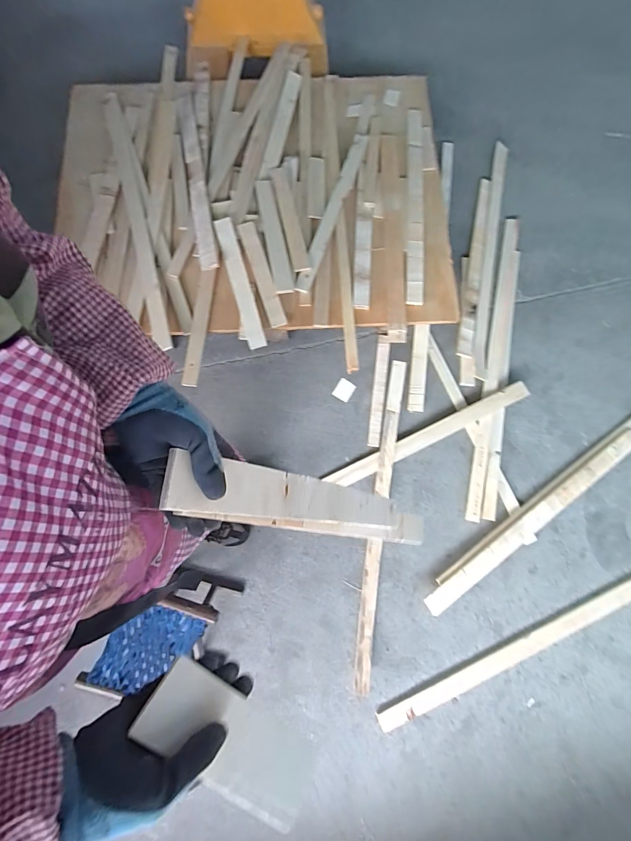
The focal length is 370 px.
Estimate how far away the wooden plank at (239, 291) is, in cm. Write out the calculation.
Edges: (221, 219), (256, 349)
Real size ~ 40.5 cm
Size in the image = sqrt((256 - 221)**2 + (349 - 219)**2) = 135 px
Distance from the camera = focal length * real size / size in the image = 370 * 40.5 / 135 = 111.0 cm
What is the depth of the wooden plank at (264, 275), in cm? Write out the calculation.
Edges: (243, 223), (280, 329)
Real size ~ 34.4 cm
Size in the image = sqrt((280 - 243)**2 + (329 - 223)**2) = 112 px
Distance from the camera = focal length * real size / size in the image = 370 * 34.4 / 112 = 113.6 cm
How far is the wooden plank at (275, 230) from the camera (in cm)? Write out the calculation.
Edges: (259, 180), (287, 293)
Real size ~ 36.5 cm
Size in the image = sqrt((287 - 259)**2 + (293 - 180)**2) = 116 px
Distance from the camera = focal length * real size / size in the image = 370 * 36.5 / 116 = 116.4 cm
